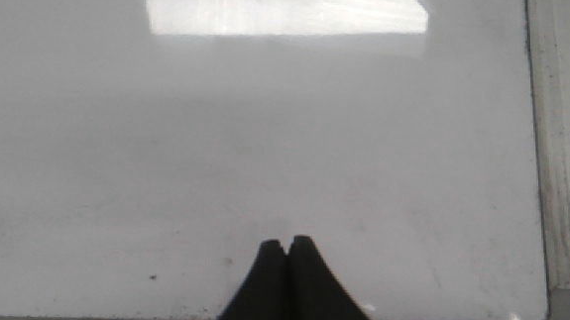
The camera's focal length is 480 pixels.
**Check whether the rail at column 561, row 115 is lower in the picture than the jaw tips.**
No.

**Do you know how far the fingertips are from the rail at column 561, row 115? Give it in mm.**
The rail at column 561, row 115 is 106 mm away.

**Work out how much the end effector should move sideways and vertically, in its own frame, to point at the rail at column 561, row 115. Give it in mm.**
Go 89 mm to the right and 24 mm up.

